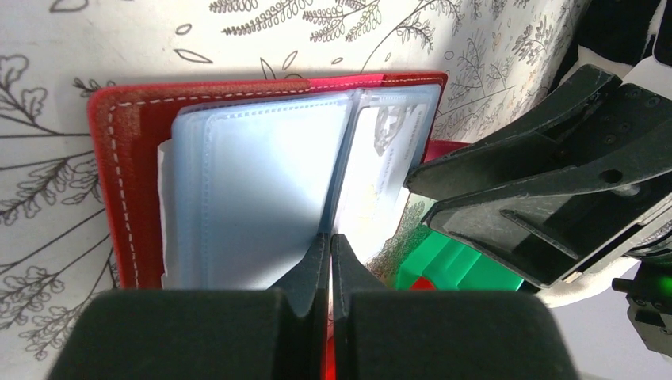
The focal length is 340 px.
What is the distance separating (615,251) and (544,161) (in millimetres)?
57

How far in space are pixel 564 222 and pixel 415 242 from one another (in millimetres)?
121

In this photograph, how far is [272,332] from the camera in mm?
34

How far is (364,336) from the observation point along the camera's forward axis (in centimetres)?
3.4

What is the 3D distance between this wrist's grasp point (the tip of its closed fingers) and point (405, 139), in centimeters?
5.8

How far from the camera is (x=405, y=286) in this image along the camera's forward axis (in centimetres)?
27.2

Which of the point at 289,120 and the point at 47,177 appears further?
the point at 289,120

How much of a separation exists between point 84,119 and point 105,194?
0.017 meters

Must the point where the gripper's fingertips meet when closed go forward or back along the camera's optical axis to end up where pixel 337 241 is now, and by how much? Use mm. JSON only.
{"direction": "back", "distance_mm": 20}

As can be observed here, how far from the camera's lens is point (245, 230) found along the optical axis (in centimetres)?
10.9

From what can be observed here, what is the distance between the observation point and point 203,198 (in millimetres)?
90

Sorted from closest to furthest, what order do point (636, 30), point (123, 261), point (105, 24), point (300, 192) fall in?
1. point (105, 24)
2. point (123, 261)
3. point (300, 192)
4. point (636, 30)

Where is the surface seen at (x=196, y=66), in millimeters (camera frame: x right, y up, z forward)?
(-34, 30, 80)

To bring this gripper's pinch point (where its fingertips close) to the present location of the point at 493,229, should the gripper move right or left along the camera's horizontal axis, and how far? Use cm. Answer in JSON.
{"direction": "right", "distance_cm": 7.9}

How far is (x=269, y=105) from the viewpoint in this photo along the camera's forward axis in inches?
3.75

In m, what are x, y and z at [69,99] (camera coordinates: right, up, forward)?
(-0.052, 0.018, 0.065)

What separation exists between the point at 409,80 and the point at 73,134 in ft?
0.411

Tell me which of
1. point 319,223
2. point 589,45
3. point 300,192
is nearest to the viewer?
point 300,192

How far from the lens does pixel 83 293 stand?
85 millimetres

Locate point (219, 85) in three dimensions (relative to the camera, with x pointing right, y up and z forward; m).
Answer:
(-0.030, 0.027, 0.085)

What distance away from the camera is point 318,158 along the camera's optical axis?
121 millimetres

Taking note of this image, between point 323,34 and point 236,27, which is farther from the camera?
point 323,34

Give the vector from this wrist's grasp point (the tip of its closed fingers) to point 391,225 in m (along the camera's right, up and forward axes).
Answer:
(0.034, 0.000, 0.053)

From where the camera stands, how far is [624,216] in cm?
15.8

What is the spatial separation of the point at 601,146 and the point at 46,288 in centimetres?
23.1

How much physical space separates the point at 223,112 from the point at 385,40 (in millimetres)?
74

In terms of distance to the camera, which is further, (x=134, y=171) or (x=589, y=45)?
(x=589, y=45)
